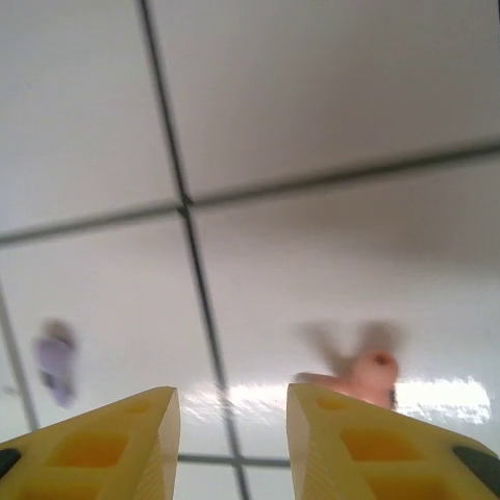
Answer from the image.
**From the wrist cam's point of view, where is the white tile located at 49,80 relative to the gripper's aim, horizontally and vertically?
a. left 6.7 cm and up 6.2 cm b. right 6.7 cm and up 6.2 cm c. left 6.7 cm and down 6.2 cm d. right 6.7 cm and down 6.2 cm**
a. left 6.7 cm and up 6.2 cm

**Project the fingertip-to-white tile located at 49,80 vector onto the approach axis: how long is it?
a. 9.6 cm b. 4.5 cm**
a. 9.6 cm

